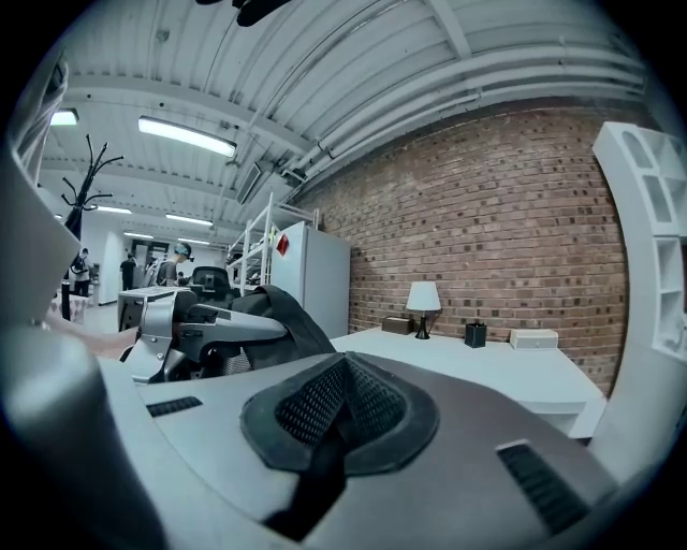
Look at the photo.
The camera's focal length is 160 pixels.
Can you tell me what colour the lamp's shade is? It's white.
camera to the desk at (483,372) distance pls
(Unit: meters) 0.44 m
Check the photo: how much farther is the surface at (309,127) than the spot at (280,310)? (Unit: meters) 1.38 m
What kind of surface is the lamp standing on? A white desk or tabletop.
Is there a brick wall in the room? Yes, there is.
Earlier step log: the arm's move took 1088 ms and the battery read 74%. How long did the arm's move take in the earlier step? 1088 ms
